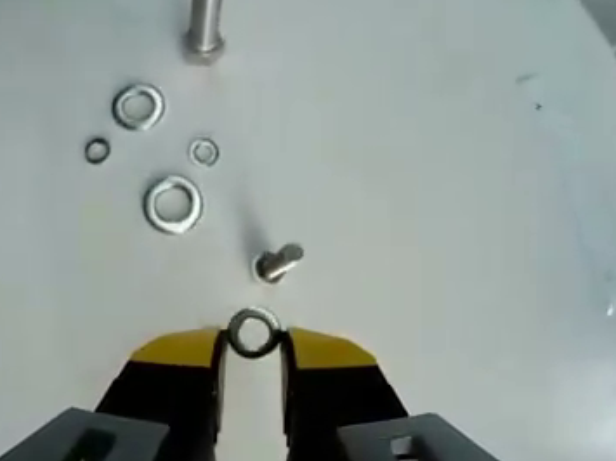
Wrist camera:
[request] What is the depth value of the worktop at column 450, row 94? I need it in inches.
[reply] 11.9
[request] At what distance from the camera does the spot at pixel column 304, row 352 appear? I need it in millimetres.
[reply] 100
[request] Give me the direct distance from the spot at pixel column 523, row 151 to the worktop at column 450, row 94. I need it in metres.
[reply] 0.100
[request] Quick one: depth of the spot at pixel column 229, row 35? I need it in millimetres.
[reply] 247
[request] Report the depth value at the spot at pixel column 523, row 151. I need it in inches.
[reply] 12.6
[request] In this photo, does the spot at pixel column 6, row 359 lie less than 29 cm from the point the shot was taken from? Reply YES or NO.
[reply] YES
